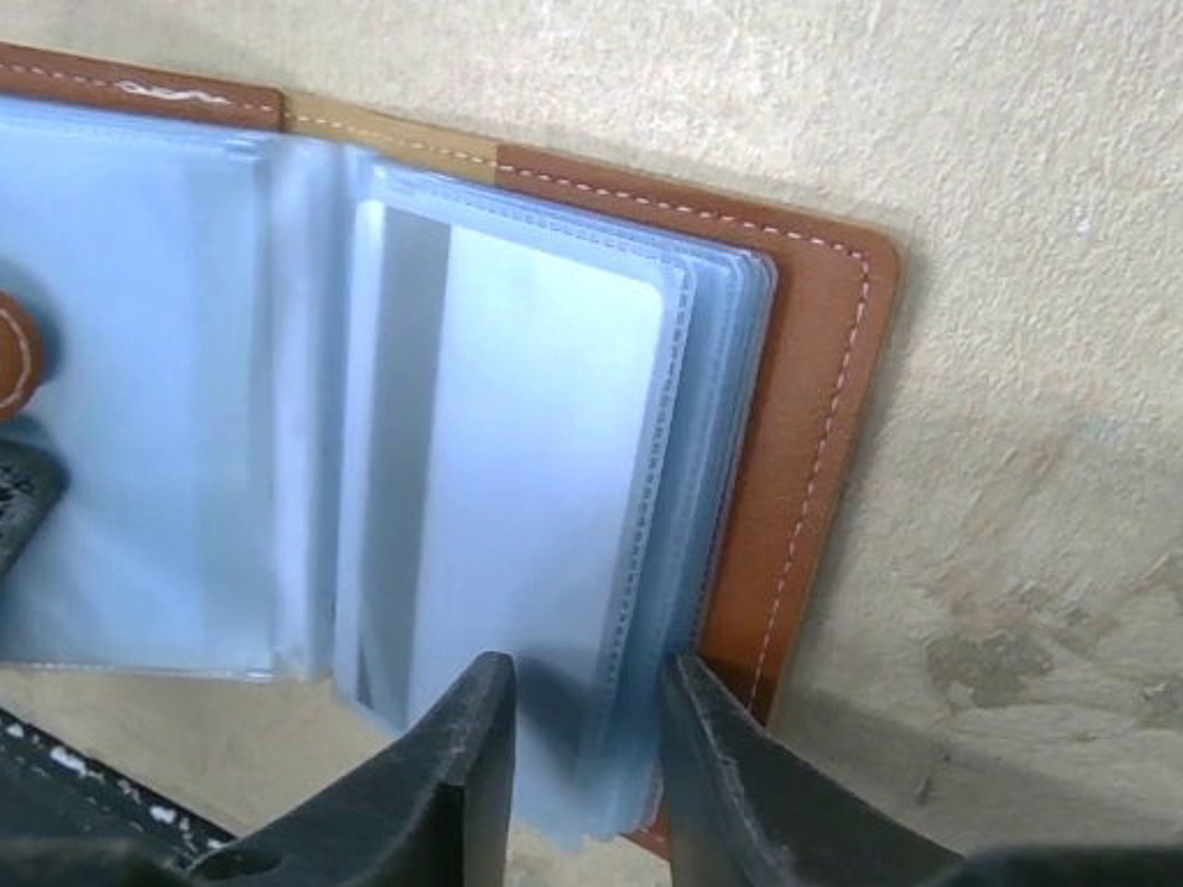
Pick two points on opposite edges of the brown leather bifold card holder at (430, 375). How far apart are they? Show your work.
Actual span ≈ 10.0 cm
Edge pixels: (225, 676), (388, 115)
Apparent span = √((388 - 225)² + (676 - 115)²) = 584 px
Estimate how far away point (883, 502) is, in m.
0.13
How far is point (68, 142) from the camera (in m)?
0.15
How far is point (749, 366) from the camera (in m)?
0.13
